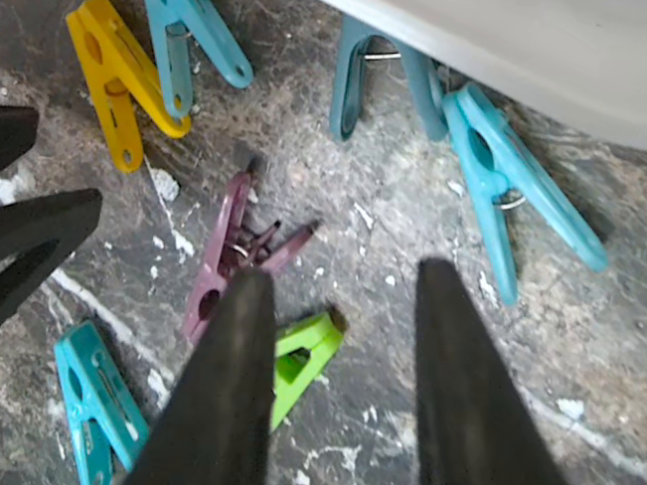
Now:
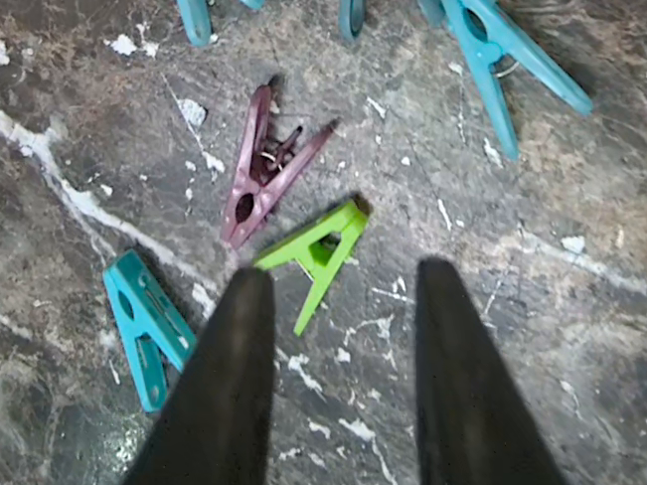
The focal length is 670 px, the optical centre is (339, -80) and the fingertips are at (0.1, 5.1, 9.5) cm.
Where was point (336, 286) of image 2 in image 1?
[302, 403]
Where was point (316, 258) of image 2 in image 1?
[281, 373]
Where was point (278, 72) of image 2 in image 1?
[260, 157]
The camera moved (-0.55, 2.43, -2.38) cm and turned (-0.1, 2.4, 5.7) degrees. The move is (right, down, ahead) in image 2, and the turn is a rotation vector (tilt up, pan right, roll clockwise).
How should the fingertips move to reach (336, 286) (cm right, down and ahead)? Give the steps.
Match in image 1: (302, 403)
Lens distortion: small
Corrected for the turn = (302, 403) rotated by (0.1, -2.4, -5.7) degrees = (322, 405)
Shift in y = 405 − 286 = 119 px
Pixels from centre = 405 − (-80) = 485 px
Depth = (focal length × move down − pixels from centre × move ahead) ÷ shift = (670 × 2.43 − 485 × (-2.38)) ÷ 119 = (1628.1 − (-1154.3)) ÷ 119 = 2782.4 ÷ 119 = 23.4 cm
Right of the camera ≈ -0.1 cm
Down from the camera ≈ 12.0 cm
Offset = (right, down, depth) − fingertips = (-0.1, 12.0, 23.4) − (0.1, 5.1, 9.5) = (-0.2, 6.9, 13.9) cm
Between the fingers? no
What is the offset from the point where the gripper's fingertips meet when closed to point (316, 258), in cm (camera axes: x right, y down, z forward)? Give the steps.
Match in image 1: (281, 373)
Lens distortion: small
Corrected for the turn = (281, 373) rotated by (0.1, -2.4, -5.7) degrees = (298, 378)
Shift in y = 378 − 258 = 120 px
Pixels from centre = 378 − (-80) = 458 px
Depth = (focal length × move down − pixels from centre × move ahead) ÷ shift = (670 × 2.43 − 458 × (-2.38)) ÷ 120 = (1628.1 − (-1090.04)) ÷ 120 = 2718.14 ÷ 120 = 22.7 cm
Right of the camera ≈ -0.8 cm
Down from the camera ≈ 10.7 cm
Offset = (right, down, depth) − fingertips = (-0.8, 10.7, 22.7) − (0.1, 5.1, 9.5) = (-0.9, 5.6, 13.2) cm
Between the fingers? no
